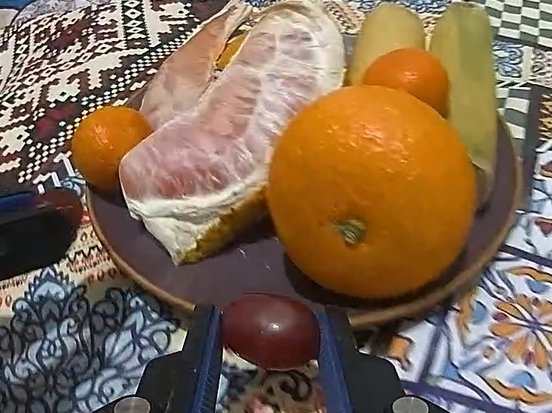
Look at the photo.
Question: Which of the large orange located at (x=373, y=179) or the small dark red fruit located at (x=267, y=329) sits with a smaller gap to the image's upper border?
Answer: the large orange

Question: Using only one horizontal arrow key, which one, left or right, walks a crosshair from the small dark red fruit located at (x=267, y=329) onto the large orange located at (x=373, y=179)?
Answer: right

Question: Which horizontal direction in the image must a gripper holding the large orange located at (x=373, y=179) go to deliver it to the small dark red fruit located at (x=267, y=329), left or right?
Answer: left

